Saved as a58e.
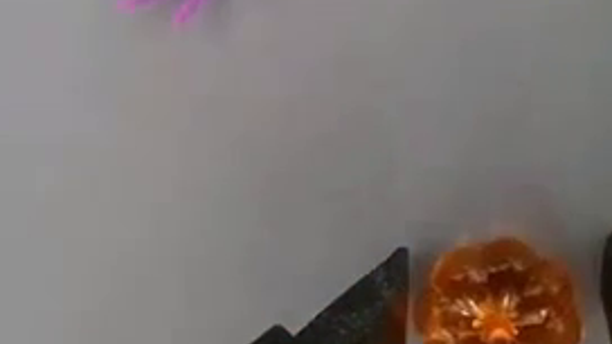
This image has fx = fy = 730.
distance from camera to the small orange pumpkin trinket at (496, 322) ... 9.6 cm
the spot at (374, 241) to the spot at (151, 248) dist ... 3.2 cm
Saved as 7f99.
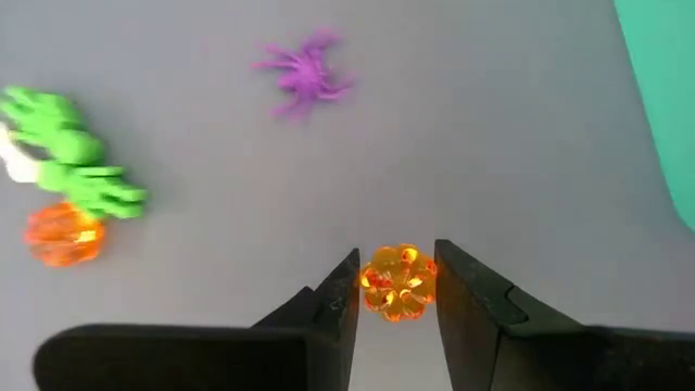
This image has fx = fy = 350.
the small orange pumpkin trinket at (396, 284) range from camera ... 10.2 cm
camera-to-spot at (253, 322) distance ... 13.1 cm
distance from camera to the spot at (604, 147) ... 11.9 cm
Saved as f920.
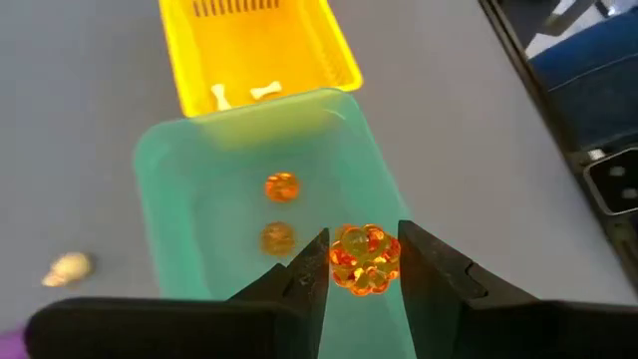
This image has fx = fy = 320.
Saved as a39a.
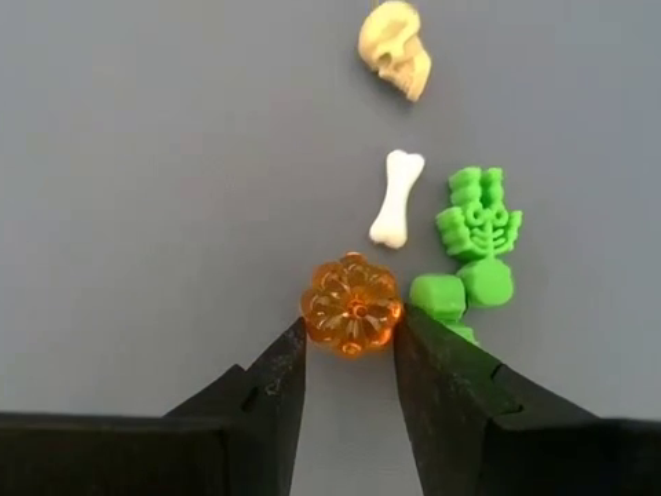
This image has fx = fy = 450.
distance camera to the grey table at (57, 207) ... 10.6 cm
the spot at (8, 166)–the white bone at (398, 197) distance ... 9.8 cm
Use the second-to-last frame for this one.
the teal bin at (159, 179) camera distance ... 18.2 cm
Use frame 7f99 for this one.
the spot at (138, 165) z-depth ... 13.0 cm
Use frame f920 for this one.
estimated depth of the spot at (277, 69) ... 27.5 cm
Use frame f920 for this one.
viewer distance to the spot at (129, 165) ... 22.9 cm
